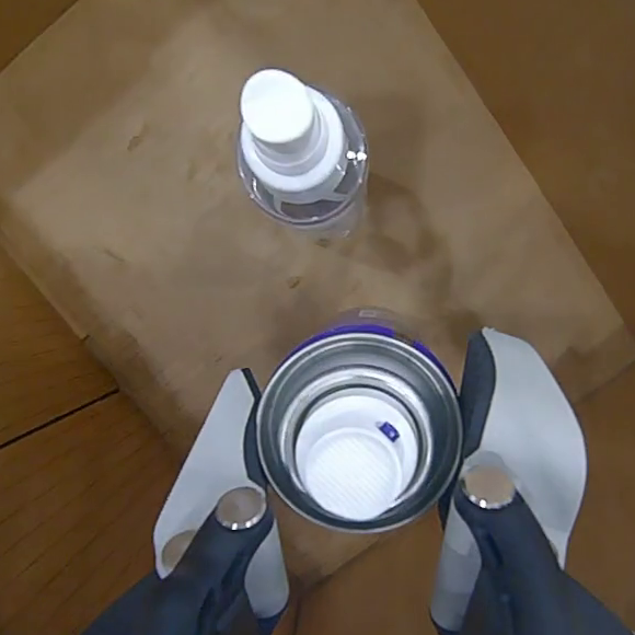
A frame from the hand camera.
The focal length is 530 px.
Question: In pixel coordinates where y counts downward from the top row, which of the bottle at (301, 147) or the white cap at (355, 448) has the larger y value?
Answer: The white cap.

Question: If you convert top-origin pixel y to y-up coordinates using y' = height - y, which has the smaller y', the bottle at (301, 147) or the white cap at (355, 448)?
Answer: The white cap.

